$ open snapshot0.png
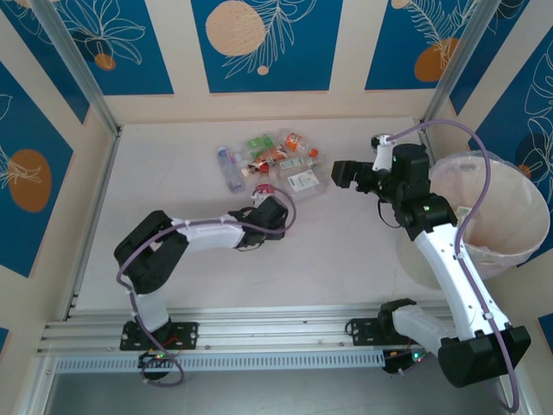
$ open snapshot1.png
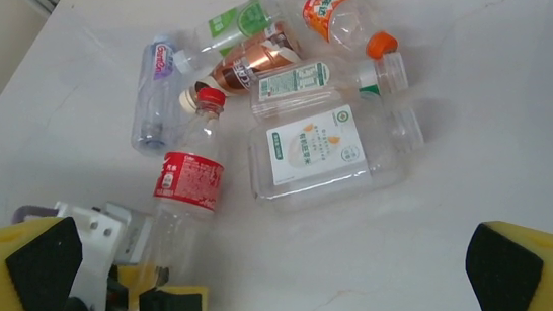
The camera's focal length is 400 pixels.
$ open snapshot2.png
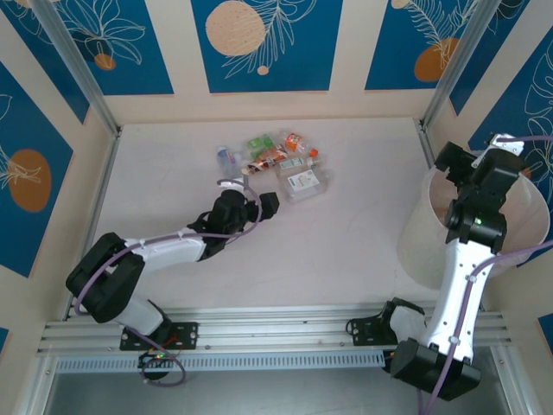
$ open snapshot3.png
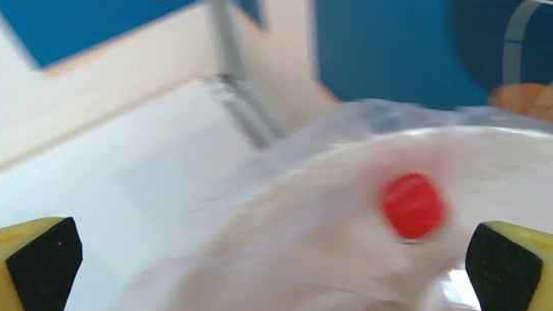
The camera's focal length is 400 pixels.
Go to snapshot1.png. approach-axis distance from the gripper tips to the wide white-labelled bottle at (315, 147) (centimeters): 24
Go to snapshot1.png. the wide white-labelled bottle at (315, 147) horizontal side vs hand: right
